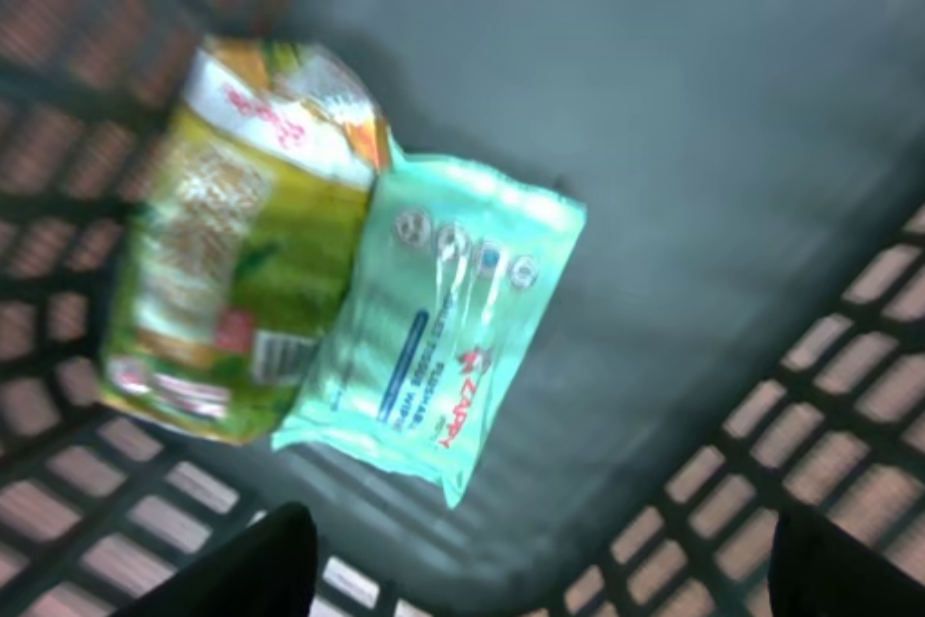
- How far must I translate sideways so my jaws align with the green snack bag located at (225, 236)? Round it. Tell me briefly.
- 10 cm to the left, approximately.
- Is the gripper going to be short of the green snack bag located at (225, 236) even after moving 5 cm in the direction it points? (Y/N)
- Y.
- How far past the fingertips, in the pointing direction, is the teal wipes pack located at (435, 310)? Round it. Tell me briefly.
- Around 13 cm forward.
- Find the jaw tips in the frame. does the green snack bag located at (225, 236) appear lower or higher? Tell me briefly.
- The green snack bag located at (225, 236) is higher in the frame.
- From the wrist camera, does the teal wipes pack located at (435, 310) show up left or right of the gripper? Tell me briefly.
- Left, I think.
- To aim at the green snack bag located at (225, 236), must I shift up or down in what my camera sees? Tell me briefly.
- Up, in the image.
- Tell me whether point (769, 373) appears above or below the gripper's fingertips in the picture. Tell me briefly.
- In the picture, point (769, 373) is above the gripper's fingertips.
